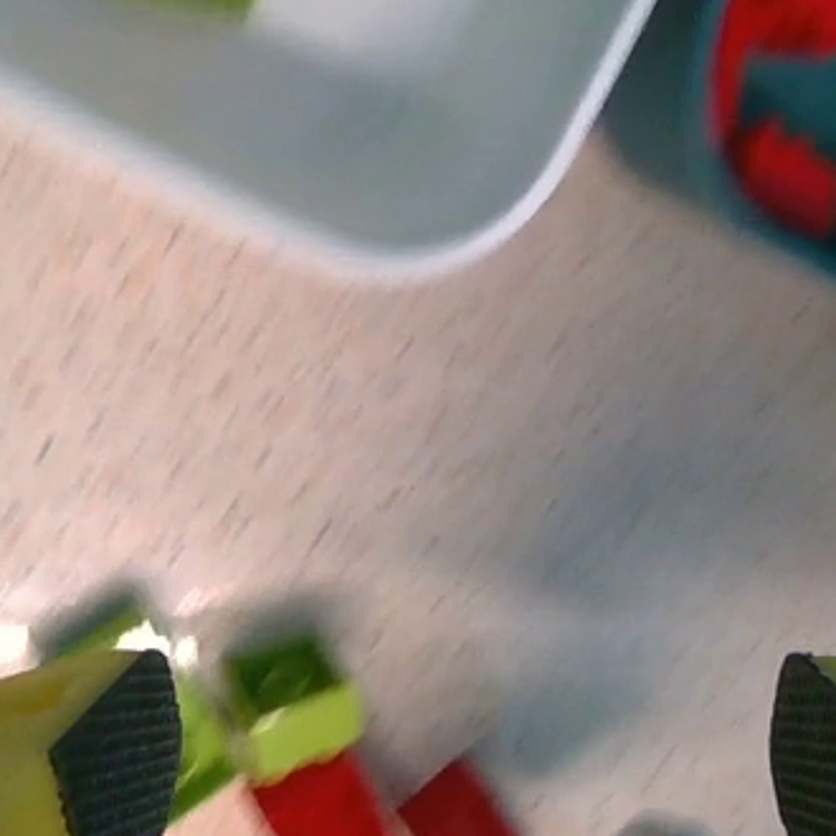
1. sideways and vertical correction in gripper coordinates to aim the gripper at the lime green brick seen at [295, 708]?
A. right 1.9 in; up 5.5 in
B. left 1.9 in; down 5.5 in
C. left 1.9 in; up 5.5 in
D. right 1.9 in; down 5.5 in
B. left 1.9 in; down 5.5 in
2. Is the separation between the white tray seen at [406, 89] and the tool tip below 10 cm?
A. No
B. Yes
A. No
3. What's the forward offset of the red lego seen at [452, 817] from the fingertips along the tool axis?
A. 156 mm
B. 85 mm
A. 156 mm
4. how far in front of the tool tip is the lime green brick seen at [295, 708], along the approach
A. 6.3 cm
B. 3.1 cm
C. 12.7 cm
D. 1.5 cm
C. 12.7 cm
